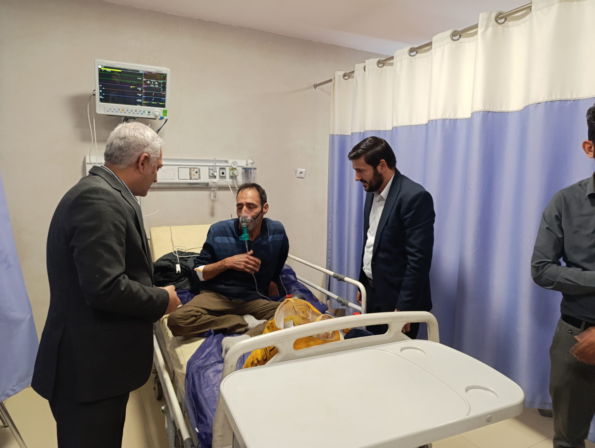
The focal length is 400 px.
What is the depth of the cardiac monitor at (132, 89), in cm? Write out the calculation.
Endpoints: (95, 89), (168, 89)
True size ≈ 43.4 cm
Size in the image = 168 − 95 = 73 px
Depth = focal length × true size / size in the image = 400 × 43.4 / 73 = 237.8 cm
